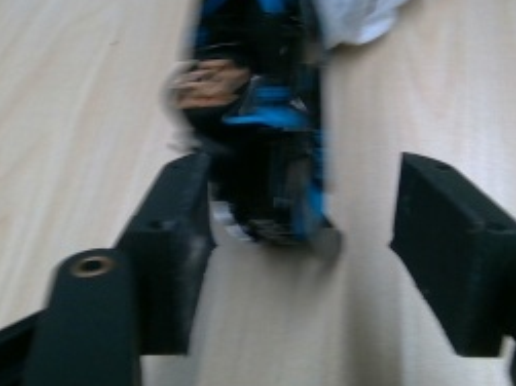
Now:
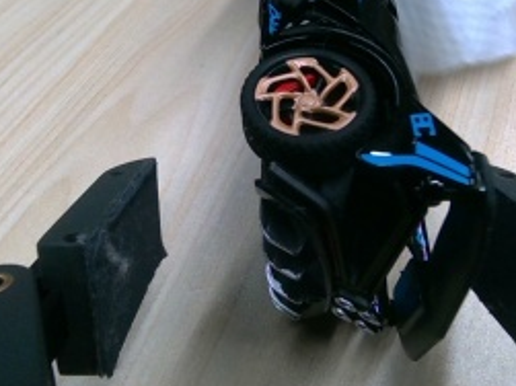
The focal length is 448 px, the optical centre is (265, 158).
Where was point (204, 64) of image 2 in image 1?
[52, 113]
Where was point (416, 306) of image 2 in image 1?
on the gripper
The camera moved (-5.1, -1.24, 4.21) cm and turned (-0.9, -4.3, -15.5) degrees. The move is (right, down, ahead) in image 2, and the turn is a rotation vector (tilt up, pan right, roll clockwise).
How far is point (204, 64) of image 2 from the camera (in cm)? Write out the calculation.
Match in image 1: (52, 113)
Lens distortion: small
Corrected for the turn = (52, 113) rotated by (0.9, 4.3, 15.5) degrees = (111, 58)
Disparity in x = 111 - 204 = -93 px
Pixels from centre = 111 - 265 = -154 px
Depth = (focal length * move right - pixels from centre * move ahead) / disparity = (448 * (-5.1) - (-154) * 4.21) / (-93) = (-2284.8 - (-648.34)) / (-93) = -1636.46 / (-93) = 17.6 cm
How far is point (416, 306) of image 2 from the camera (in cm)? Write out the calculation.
Match in image 1: it moves with the camera, so can't triangulate
Estimated depth ≈ 8.3 cm
